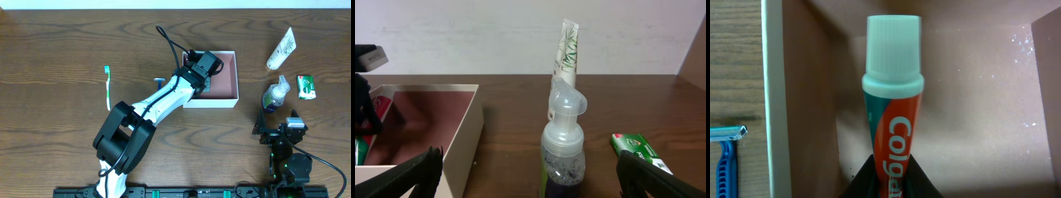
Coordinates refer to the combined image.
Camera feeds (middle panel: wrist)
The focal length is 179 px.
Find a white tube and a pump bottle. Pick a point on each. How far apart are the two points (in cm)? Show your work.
White tube: pixel (566, 55), depth: about 27.1 cm
Pump bottle: pixel (564, 148), depth: about 16.2 cm
Gap in the image plane: about 11.4 cm
Depth gap = 27.1 - 16.2 = 10.9 cm
Total distance = sqrt(gap in the image plane^2 + depth gap^2) = sqrt(11.4^2 + 10.9^2) = 15.8 cm
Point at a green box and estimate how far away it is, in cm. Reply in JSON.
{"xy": [637, 148], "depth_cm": 28.9}
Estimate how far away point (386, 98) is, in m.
0.290
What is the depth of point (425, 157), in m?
0.081
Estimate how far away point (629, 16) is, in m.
0.530
